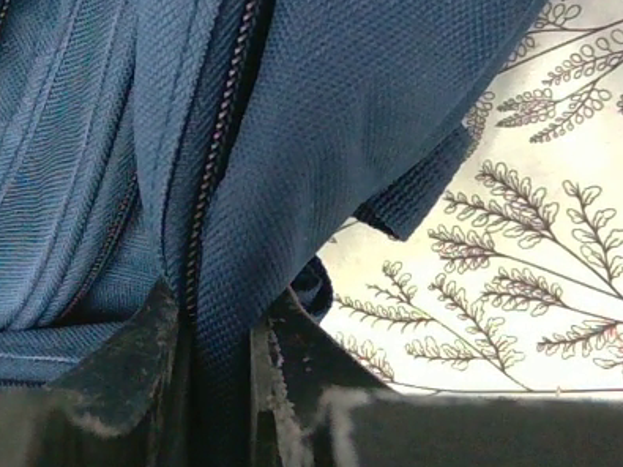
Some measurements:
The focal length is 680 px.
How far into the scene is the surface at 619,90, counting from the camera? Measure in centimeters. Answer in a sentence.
The photo places the surface at 619,90 at a depth of 14.8cm.
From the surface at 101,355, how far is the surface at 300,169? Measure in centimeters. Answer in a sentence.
The surface at 300,169 lies at a distance from the surface at 101,355 of about 4.1cm.
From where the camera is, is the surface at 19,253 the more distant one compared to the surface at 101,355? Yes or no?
Yes
